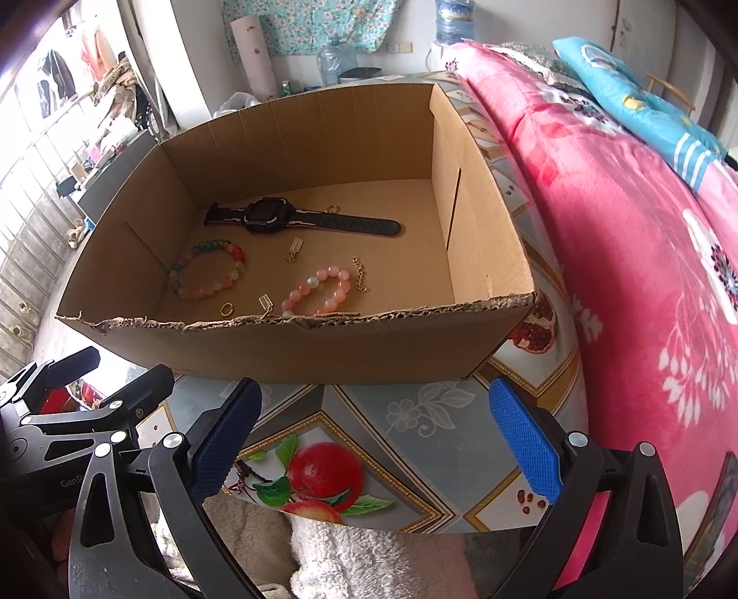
Who's closer to the camera, the open cardboard box near [300, 350] or the black watch near [272, 217]?
It looks like the open cardboard box is nearer.

What's the camera depth reading for the table near [415, 415]? (Unit: cm)
Approximately 16.9 cm.

depth from camera for the point at [313, 393]
(Unit: cm)
Maybe 18.1 cm.

How far does the camera sit from the point at [341, 500]? (Unit: cm)
The depth is 14.5 cm.

Using depth, how far is the black watch near [272, 217] from the table near [415, 415]? (Unit: cm)
It's about 21.2 cm.

